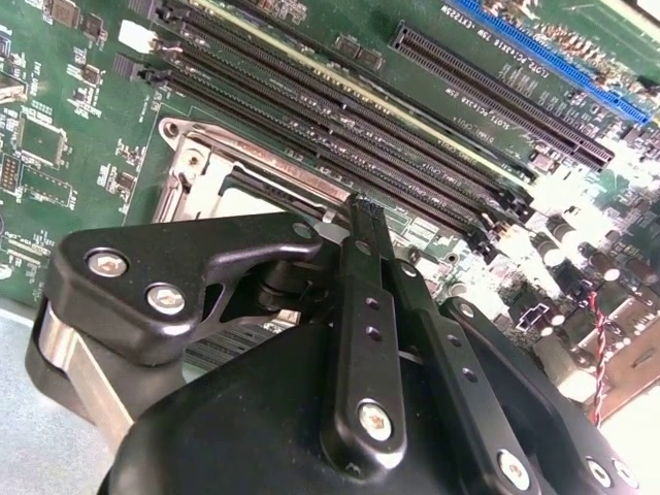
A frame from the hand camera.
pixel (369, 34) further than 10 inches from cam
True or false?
false

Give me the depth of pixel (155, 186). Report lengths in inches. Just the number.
6.6

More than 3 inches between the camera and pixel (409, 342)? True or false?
true

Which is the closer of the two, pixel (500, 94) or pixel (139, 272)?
pixel (139, 272)

